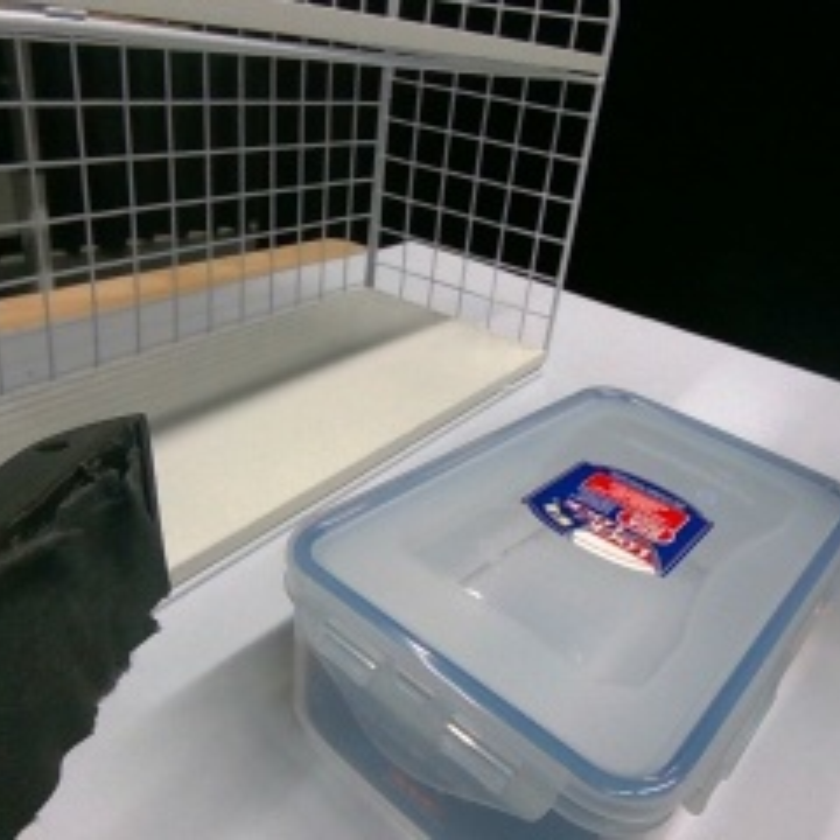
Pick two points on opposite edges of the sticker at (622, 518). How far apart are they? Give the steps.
Physical size: about 5.1 cm
Endpoints: (550, 482), (688, 551)
Size in pixels = sqrt((688 - 550)^2 + (551 - 482)^2) = 154 px
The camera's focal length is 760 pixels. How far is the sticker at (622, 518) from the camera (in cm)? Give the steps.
Depth = focal length * physical size / size in pixels = 760 * 5.1 / 154 = 25.2 cm
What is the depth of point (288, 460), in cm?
35.2
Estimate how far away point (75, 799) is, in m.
0.207
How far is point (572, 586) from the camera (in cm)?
21.7
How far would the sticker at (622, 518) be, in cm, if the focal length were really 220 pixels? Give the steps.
Depth = focal length * physical size / size in pixels = 220 * 5.1 / 154 = 7.3 cm
